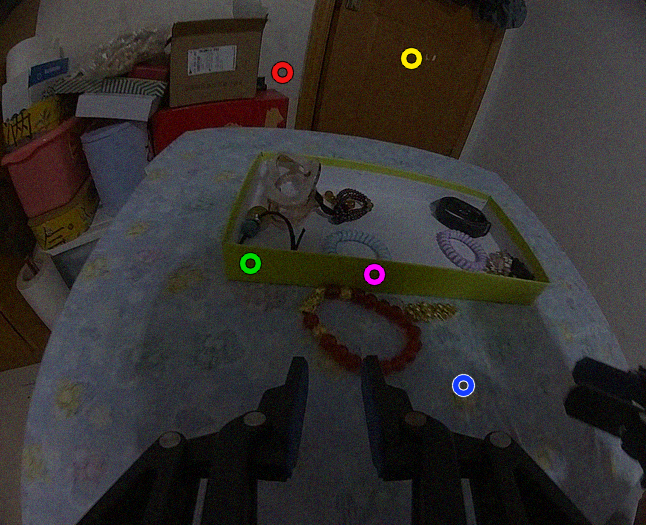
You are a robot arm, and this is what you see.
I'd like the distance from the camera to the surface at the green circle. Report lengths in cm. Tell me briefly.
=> The camera is separated from the surface at the green circle by 17.8 cm.
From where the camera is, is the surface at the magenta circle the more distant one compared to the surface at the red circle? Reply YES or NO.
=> NO
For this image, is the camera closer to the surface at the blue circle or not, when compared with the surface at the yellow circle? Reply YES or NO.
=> YES
